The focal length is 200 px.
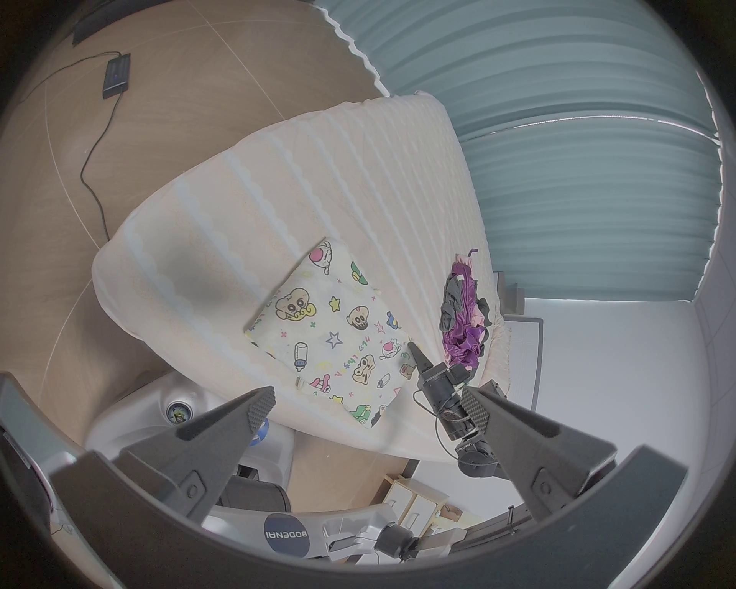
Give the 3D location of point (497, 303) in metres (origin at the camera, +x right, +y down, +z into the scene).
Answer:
(1.167, 0.077, 1.577)

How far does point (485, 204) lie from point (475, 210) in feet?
1.756

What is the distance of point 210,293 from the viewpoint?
0.183 metres

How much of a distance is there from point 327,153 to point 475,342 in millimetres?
709

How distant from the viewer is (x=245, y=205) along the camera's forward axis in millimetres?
212

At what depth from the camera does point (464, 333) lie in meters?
0.657

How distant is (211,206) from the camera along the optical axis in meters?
0.183

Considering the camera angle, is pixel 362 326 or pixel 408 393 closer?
pixel 362 326

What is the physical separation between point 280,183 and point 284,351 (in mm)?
227

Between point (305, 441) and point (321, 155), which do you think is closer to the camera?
point (321, 155)

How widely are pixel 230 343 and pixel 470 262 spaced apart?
31.15 inches

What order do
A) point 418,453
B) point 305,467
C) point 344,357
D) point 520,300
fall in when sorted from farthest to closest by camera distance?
point 520,300
point 305,467
point 418,453
point 344,357

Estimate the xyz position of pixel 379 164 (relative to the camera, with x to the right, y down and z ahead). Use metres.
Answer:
(0.029, -0.294, 0.400)

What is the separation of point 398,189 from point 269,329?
0.428 m

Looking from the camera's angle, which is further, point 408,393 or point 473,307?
point 473,307

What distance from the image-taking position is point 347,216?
337 millimetres

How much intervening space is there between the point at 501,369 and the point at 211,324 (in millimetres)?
1815

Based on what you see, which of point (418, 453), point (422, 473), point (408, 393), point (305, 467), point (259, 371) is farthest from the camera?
point (422, 473)

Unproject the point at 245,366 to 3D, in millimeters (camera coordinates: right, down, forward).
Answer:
(-146, 87, 209)

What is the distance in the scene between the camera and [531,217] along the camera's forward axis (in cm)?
125.7

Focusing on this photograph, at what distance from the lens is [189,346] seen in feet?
0.537

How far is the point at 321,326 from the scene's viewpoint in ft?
0.821

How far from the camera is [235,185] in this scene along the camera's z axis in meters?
0.202
